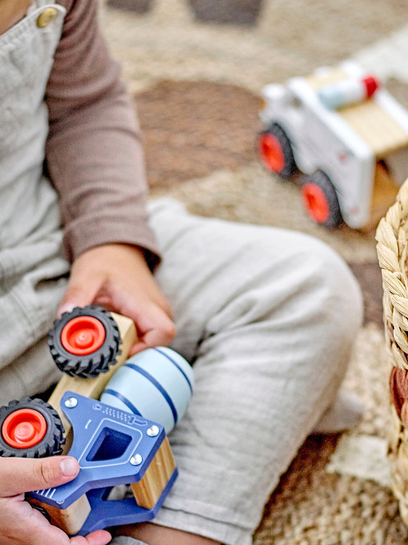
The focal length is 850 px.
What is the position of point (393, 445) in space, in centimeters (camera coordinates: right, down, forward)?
(15, 14, 67)

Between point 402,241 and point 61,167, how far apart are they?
31cm

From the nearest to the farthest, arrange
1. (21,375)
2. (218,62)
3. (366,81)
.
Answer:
(21,375)
(366,81)
(218,62)

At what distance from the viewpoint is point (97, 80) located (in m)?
0.76

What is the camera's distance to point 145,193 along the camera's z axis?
77 cm

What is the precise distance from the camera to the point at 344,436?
30.5 inches

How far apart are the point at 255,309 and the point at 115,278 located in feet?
0.38

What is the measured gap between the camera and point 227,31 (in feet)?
3.74

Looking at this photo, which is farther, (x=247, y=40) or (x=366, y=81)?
(x=247, y=40)

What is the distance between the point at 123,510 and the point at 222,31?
0.72 meters

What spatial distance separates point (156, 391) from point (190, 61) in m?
0.61

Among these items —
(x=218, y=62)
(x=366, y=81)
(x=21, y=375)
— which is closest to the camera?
(x=21, y=375)

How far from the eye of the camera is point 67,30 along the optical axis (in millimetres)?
702

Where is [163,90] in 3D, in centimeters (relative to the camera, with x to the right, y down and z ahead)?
(-5, -23, 108)

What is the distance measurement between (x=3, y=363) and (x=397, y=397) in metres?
0.30

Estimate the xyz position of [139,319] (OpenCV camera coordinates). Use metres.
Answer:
(-0.05, 0.04, 0.67)

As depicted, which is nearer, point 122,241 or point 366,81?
point 122,241

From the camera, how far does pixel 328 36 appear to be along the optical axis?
1.12 m

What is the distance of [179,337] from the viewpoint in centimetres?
73

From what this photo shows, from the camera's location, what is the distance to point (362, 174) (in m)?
0.86

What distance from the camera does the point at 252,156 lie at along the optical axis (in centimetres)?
102

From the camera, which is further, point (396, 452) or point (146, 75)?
point (146, 75)

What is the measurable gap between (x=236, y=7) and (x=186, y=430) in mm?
696
